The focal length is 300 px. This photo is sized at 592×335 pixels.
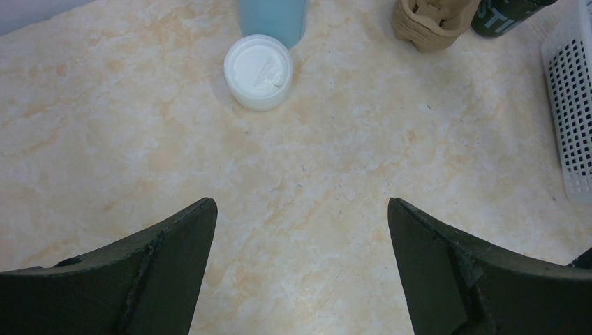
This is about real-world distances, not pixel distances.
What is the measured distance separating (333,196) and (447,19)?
32.4 centimetres

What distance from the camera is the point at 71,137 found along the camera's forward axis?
16.54 inches

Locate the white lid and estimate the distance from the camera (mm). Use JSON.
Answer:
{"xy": [259, 72], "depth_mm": 416}

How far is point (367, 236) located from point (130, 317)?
1.244 ft

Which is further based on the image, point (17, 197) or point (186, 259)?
point (17, 197)

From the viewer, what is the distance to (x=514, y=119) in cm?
48.2

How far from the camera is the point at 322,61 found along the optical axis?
47.7 cm

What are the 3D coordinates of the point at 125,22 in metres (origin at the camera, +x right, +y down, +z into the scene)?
(-0.273, -0.226, 0.464)

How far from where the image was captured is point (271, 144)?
44.1cm

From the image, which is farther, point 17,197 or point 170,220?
point 17,197

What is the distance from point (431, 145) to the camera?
1.514 ft

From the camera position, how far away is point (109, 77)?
44.3 centimetres

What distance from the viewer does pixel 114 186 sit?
1.348 ft

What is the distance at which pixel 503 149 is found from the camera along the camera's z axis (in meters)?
0.470

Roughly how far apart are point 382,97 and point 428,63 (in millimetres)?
103

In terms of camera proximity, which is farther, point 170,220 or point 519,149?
point 519,149

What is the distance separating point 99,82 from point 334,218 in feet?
1.304

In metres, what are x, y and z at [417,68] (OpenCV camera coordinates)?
(0.189, -0.161, 0.488)
